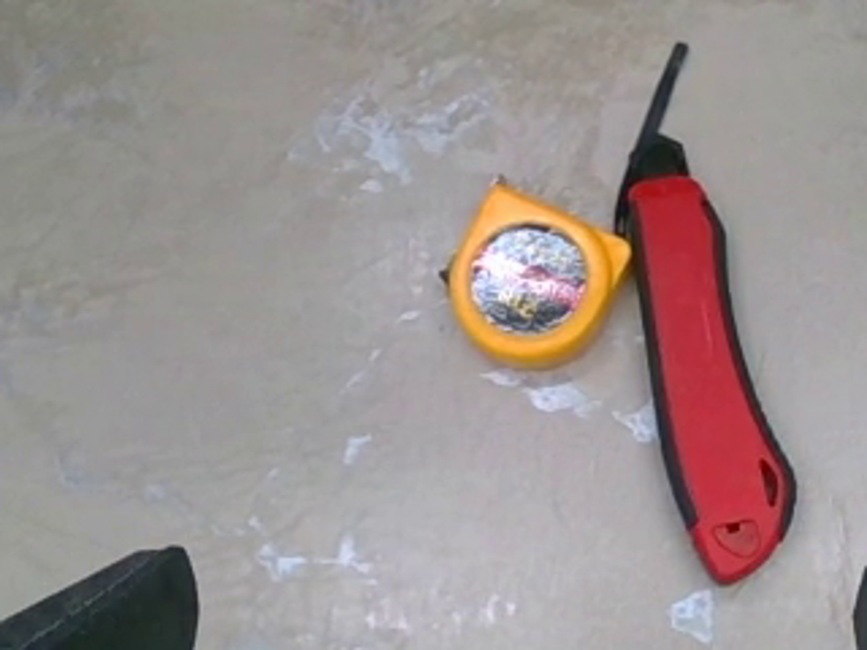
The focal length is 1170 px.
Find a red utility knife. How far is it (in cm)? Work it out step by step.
Location: (722, 453)
Endpoints: (644, 128), (754, 570)
Apparent size = sqrt((754 - 644)^2 + (570 - 128)^2) = 455 px
Real size ≈ 16.4 cm
Depth = focal length * real size / apparent size = 1170 * 16.4 / 455 = 42.2 cm
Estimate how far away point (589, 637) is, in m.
0.401
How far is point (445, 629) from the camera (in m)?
0.406
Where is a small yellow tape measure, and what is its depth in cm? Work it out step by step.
Location: (537, 264)
Endpoints: (495, 359), (564, 212)
Apparent size = sqrt((564 - 495)^2 + (359 - 212)^2) = 162 px
Real size ≈ 5.7 cm
Depth = focal length * real size / apparent size = 1170 * 5.7 / 162 = 41.2 cm
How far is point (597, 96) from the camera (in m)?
0.438
